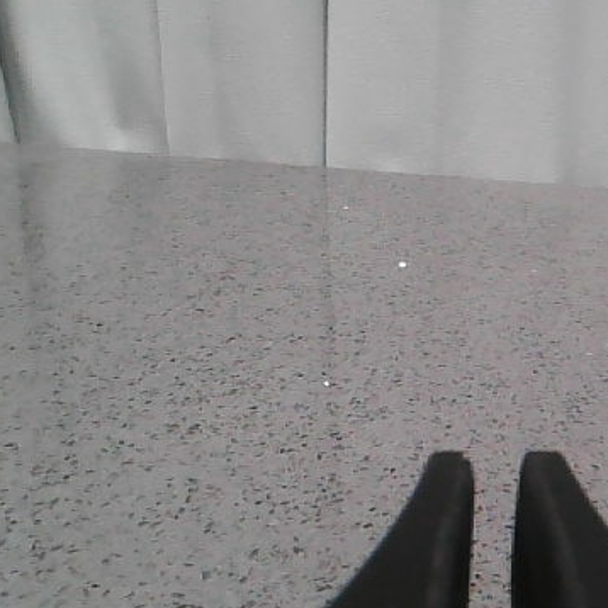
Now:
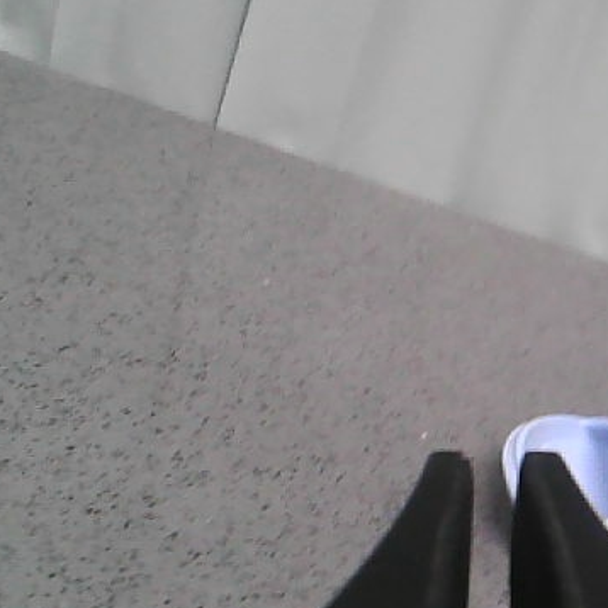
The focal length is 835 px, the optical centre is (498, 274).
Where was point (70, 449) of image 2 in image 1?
[254, 408]
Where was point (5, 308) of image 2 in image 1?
[172, 319]
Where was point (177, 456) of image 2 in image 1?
[354, 400]
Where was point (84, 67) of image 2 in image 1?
[199, 146]
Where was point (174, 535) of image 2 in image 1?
[366, 458]
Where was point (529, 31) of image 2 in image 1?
out of view
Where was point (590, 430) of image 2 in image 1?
out of view
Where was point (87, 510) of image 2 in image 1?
[281, 451]
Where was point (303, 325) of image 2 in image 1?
[445, 290]
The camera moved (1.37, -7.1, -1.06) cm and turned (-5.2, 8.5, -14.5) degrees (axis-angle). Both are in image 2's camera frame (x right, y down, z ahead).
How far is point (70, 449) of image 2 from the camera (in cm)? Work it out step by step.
In image 1: (254, 408)
Lens distortion: small
Corrected for the turn = (254, 408) rotated by (5.2, -8.5, 14.5) degrees = (98, 253)
Disparity in y = 253 − 449 = -196 px
Pixels from centre = 253 − 274 = -21 px
Depth = (focal length × move down − pixels from centre × move ahead) ÷ disparity = (835 × (-7.1) − (-21) × (-1.06)) ÷ (-196) = (-5928.5 − 22.26) ÷ (-196) = -5950.76 ÷ (-196) = 30.4 cm
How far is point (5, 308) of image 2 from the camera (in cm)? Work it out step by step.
In image 1: (172, 319)
Lens distortion: too large to triangulate
Depth by eye ≈ 36.2 cm
